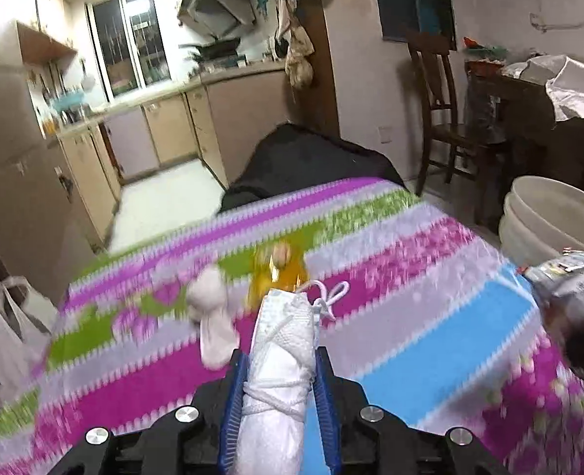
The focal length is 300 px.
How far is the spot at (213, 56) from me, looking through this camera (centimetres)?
183.9
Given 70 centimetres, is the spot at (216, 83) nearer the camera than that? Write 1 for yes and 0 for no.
0
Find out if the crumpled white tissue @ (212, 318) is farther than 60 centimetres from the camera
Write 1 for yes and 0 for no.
0
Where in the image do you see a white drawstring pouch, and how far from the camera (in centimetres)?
(274, 387), 10.2 centimetres
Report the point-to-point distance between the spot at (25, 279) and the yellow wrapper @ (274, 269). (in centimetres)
61.7
